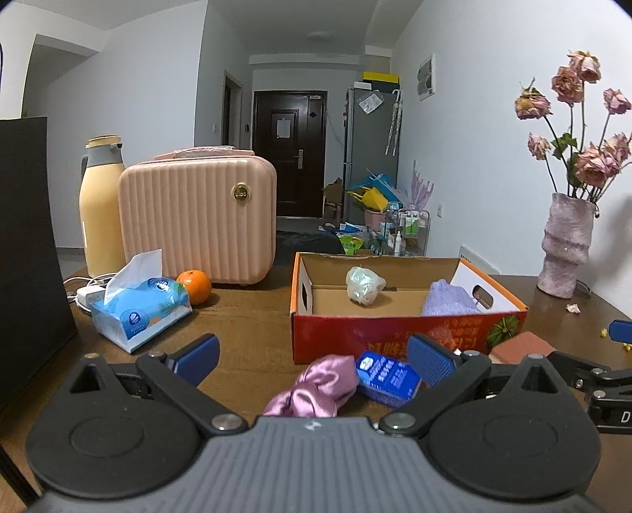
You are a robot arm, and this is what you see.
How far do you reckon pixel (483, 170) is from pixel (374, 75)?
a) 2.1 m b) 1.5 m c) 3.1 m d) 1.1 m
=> a
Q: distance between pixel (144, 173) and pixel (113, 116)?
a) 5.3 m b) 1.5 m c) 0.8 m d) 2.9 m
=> d
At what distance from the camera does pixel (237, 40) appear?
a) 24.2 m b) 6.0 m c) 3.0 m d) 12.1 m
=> c
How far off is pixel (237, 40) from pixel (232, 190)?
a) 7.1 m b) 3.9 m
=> b
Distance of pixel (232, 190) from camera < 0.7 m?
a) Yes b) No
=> a
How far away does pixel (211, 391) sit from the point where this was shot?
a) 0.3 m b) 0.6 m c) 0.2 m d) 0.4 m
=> a
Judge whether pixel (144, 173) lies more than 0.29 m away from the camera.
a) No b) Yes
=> b
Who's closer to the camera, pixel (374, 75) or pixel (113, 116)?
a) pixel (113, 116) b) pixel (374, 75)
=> a
